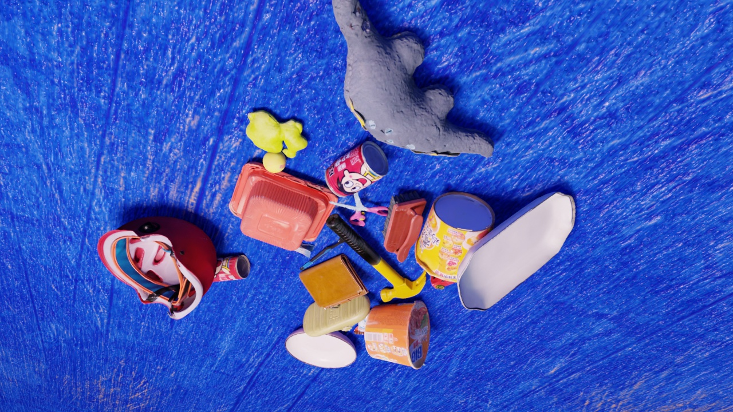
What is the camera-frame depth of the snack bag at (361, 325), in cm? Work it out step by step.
Opposite edges: (365, 318), (361, 334)
Physical span across the line of sight ≈ 4.2 cm
Span in the image = √((365 − 361)² + (334 − 318)²) = 16 px
Focal length ≈ 530 px
Distance from the camera = focal length × physical span ÷ span in the image = 530 × 4.2 ÷ 16 = 139.1 cm
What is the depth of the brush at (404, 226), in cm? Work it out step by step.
Opposite edges: (416, 191), (399, 262)
Physical span across the line of sight ≈ 13.4 cm
Span in the image = √((416 − 399)² + (262 − 191)²) = 73 px
Distance from the camera = focal length × physical span ÷ span in the image = 530 × 13.4 ÷ 73 = 97.3 cm
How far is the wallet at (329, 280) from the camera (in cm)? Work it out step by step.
Opposite edges: (309, 293), (356, 273)
Physical span across the line of sight ≈ 11.2 cm
Span in the image = √((356 − 309)² + (293 − 273)²) = 51 px
Distance from the camera = focal length × physical span ÷ span in the image = 530 × 11.2 ÷ 51 = 116.4 cm
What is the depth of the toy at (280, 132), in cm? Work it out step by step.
Opposite edges: (247, 125), (307, 144)
Physical span across the line of sight ≈ 10.6 cm
Span in the image = √((307 − 247)² + (144 − 125)²) = 63 px
Distance from the camera = focal length × physical span ÷ span in the image = 530 × 10.6 ÷ 63 = 89.2 cm
